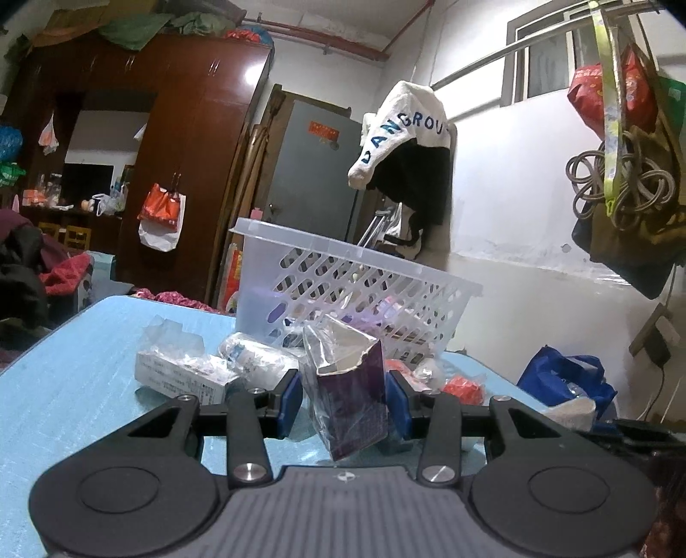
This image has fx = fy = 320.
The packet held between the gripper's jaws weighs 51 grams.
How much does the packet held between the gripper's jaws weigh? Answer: The packet held between the gripper's jaws weighs 51 grams.
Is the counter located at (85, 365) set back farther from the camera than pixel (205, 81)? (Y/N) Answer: N
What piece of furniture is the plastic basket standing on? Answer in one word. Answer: Table
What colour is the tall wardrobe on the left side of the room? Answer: Dark reddish brown
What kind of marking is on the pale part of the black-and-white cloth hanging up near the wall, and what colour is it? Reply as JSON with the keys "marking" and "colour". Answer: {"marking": "lettering", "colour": "blue"}
